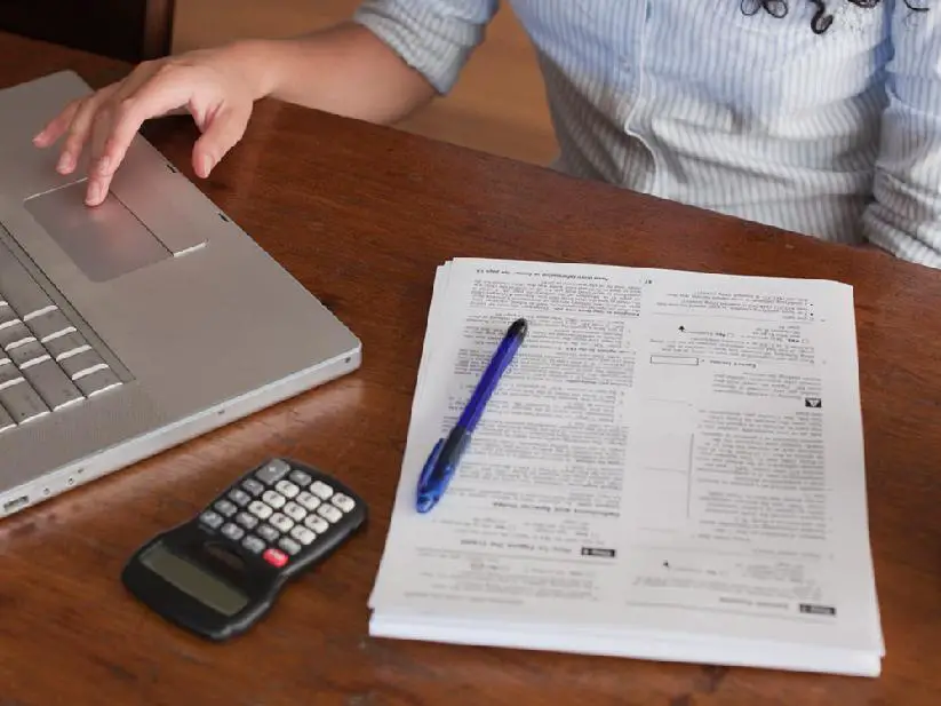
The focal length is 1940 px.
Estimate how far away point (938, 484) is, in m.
0.912
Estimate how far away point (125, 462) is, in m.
0.910
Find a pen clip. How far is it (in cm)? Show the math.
Location: (430, 466)
Edge pixels: (419, 493), (441, 438)
Span in pixels = √((441 − 419)² + (493 − 438)²) = 59 px
True span ≈ 2.8 cm
Depth = focal length × true span / span in pixels = 1940 × 2.8 / 59 = 92.1 cm
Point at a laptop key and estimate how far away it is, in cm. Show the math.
Location: (53, 385)
Edge pixels: (30, 366), (76, 402)
Span in pixels = √((76 − 30)² + (402 − 366)²) = 58 px
True span ≈ 2.8 cm
Depth = focal length × true span / span in pixels = 1940 × 2.8 / 58 = 93.7 cm
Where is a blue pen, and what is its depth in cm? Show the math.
Location: (465, 425)
Edge pixels: (417, 509), (523, 319)
Span in pixels = √((523 − 417)² + (509 − 319)²) = 218 px
True span ≈ 10.2 cm
Depth = focal length × true span / span in pixels = 1940 × 10.2 / 218 = 90.8 cm
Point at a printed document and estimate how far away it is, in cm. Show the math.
Location: (642, 472)
Edge pixels: (408, 451), (864, 492)
Span in pixels = √((864 − 408)² + (492 − 451)²) = 458 px
True span ≈ 21.4 cm
Depth = focal length × true span / span in pixels = 1940 × 21.4 / 458 = 90.6 cm
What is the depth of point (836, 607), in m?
0.845
